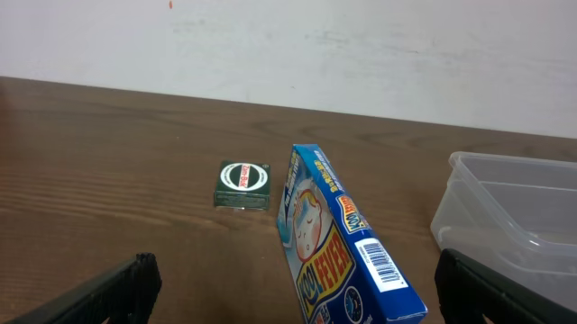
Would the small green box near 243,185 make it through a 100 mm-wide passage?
Yep
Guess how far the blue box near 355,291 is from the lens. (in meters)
Around 0.167 m
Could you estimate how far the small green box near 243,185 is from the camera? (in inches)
Around 13.3 in
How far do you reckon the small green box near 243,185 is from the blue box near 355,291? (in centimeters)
Around 19.8 cm
